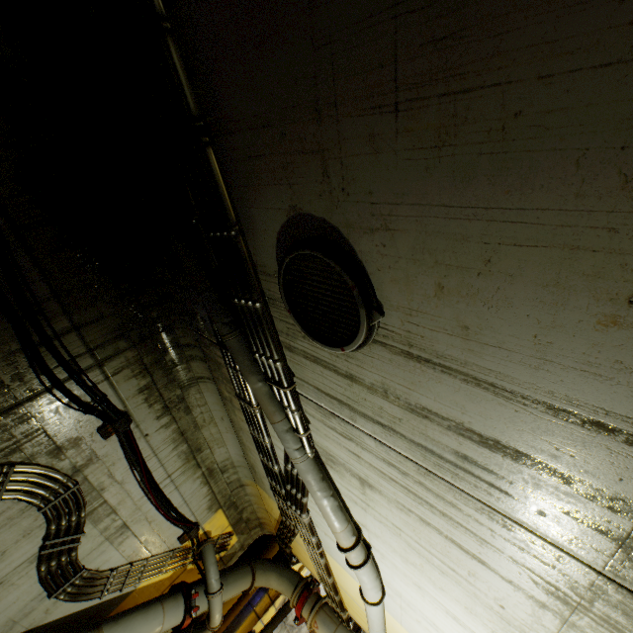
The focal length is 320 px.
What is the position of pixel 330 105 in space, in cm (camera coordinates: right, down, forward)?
(7, -99, 149)

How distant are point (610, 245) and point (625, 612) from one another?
6.72ft

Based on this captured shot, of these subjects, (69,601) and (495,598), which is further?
(69,601)

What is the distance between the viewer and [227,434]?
5.81m

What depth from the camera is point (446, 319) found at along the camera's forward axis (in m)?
1.60

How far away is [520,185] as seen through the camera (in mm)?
1136

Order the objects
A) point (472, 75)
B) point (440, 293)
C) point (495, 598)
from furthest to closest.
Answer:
point (495, 598), point (440, 293), point (472, 75)

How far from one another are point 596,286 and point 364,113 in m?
1.15

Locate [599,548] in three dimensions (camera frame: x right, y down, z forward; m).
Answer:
(1.45, 1.18, 1.62)

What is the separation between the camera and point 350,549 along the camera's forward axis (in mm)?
3557

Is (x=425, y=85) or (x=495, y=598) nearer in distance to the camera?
(x=425, y=85)

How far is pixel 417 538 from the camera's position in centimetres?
288

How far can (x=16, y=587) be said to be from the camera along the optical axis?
4090mm

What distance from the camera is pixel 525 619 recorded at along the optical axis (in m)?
2.33

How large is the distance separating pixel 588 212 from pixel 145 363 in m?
4.97

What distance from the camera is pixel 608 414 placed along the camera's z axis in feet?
4.24

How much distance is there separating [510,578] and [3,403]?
509cm

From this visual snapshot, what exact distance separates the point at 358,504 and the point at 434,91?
3.66 meters

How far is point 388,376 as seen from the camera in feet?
6.93

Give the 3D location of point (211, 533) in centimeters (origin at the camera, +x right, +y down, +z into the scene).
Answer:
(-215, 443, 646)

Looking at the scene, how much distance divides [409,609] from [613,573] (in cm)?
318

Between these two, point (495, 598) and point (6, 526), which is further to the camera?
point (6, 526)

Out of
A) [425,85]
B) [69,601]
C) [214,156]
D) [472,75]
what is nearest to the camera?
[472,75]
